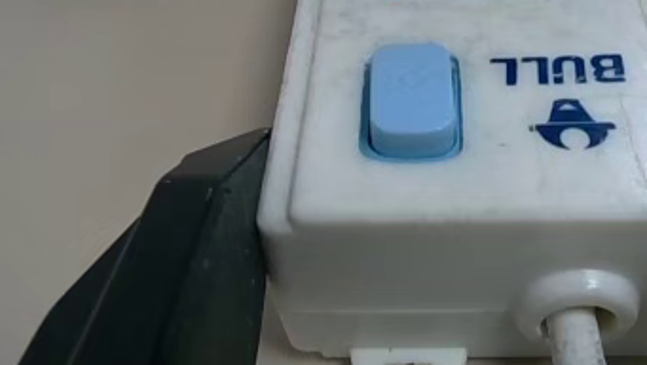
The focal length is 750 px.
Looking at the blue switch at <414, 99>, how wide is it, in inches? 0.5 inches.
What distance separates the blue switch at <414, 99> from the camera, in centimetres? 9.1 centimetres.
